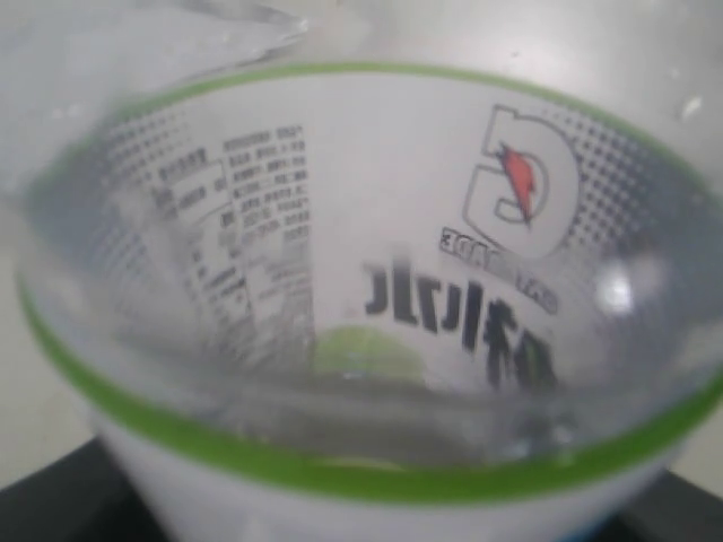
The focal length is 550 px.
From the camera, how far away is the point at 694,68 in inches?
14.25

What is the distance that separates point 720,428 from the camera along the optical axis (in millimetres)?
189

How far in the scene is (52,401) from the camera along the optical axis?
195mm

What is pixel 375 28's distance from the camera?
38.1cm

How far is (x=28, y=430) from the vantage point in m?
0.187

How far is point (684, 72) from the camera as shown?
357 millimetres
